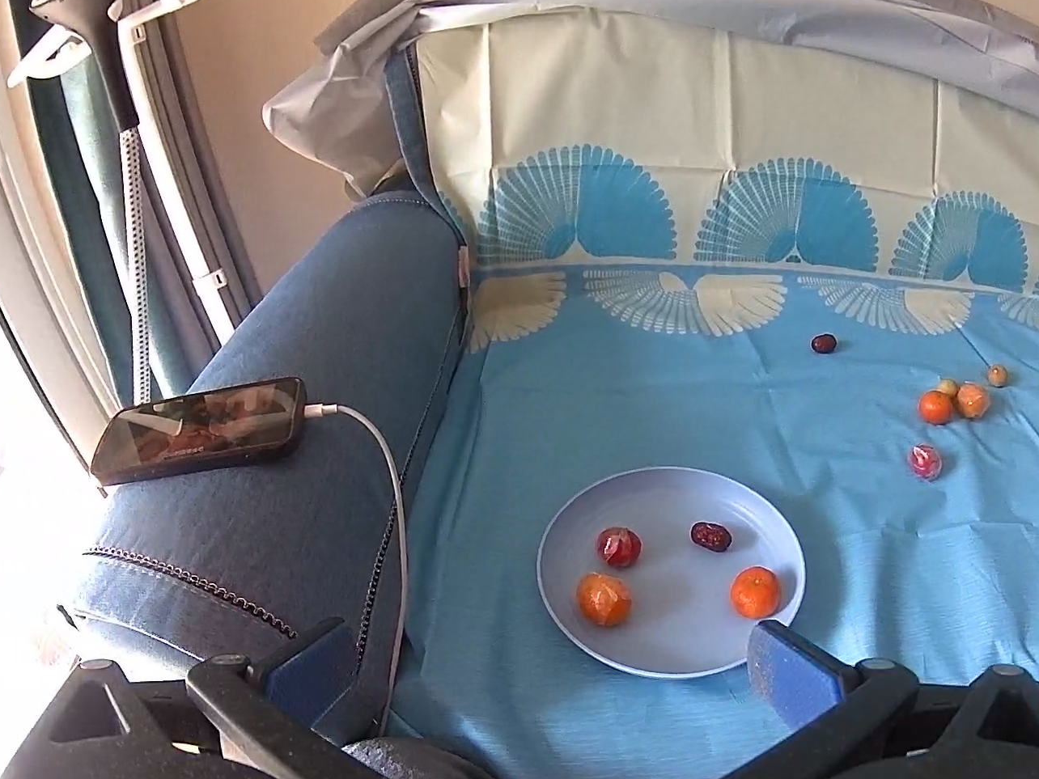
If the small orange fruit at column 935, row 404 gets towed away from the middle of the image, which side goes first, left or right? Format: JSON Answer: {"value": "right"}
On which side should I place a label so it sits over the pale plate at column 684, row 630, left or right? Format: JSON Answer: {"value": "right"}
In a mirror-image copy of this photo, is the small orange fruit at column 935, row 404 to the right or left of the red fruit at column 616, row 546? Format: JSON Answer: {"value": "left"}
